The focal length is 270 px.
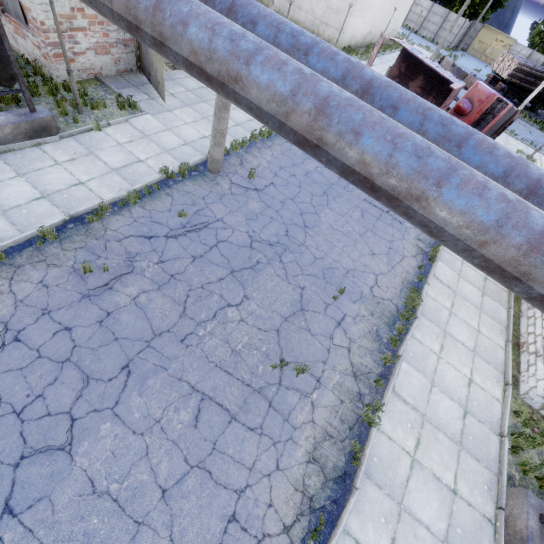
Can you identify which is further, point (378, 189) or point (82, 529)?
point (82, 529)

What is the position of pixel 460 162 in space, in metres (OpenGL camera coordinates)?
(1.44, 0.83, -2.08)

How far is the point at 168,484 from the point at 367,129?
19.4 feet

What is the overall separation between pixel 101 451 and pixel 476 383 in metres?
9.19

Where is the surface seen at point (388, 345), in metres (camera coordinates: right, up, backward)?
(3.23, -2.05, -7.57)

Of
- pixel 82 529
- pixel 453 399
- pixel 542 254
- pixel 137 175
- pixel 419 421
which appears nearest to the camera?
pixel 542 254

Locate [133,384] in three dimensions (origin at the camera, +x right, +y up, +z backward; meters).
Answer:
(-2.71, -2.21, -5.33)

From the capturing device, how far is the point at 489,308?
9.73 m

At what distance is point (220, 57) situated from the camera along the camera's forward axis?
7.87 feet

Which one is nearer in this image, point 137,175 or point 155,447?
point 155,447

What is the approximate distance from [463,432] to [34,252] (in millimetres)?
11119

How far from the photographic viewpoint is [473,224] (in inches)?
79.4

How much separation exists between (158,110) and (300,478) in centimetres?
1289

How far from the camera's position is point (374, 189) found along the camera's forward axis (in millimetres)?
2291

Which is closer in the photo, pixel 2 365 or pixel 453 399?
pixel 2 365

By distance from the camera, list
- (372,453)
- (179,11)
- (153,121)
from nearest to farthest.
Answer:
(179,11), (372,453), (153,121)

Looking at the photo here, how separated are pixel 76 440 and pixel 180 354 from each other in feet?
7.06

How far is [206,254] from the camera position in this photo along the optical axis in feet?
24.8

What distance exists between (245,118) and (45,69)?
755 centimetres

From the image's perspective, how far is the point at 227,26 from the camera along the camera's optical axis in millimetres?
2393

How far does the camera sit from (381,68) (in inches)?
968

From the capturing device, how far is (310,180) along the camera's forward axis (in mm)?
11133

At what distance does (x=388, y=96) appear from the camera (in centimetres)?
278
